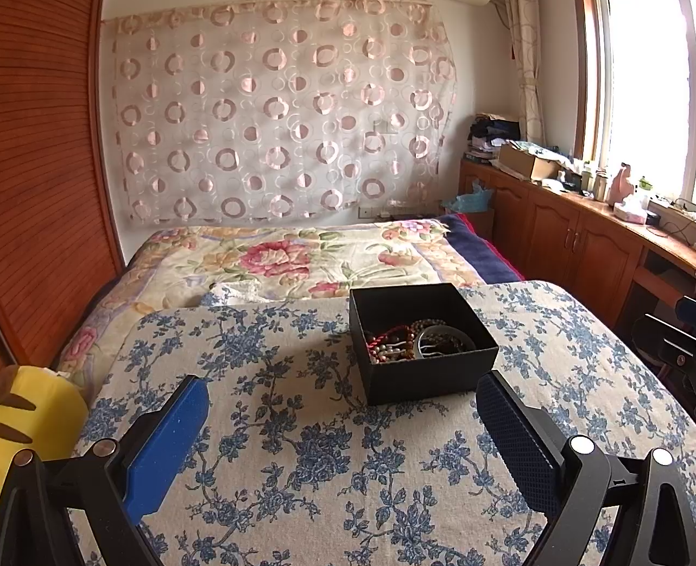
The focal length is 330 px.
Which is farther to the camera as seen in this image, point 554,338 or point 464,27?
point 464,27

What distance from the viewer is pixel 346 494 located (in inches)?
8.77

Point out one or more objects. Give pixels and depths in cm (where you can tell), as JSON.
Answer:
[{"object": "wooden wardrobe", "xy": [18, 174]}, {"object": "black open box", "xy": [423, 342], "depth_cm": 35.3}, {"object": "blue-flowered cloth", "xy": [290, 434], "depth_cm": 27.3}, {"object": "floral bedspread", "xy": [301, 261], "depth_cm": 123.4}]

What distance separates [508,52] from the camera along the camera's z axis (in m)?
1.85

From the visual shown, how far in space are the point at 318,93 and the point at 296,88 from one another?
14.7cm

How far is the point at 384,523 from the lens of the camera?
0.20 metres

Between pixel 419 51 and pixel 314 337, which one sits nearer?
pixel 314 337

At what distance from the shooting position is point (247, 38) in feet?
5.14

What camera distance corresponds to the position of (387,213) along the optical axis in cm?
226.7

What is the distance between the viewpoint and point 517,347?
375 millimetres

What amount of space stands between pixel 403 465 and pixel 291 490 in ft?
0.31

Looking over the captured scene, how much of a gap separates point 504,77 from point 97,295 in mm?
2769

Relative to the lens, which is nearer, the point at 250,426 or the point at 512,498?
the point at 512,498

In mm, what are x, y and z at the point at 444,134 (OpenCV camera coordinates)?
(678, -1029, 2102)

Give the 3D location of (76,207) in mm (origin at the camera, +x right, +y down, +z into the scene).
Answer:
(-914, -254, 831)

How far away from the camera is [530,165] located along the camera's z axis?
5.125ft

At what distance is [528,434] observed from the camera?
7.1 centimetres

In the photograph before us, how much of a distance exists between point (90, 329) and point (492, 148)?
2.32 m
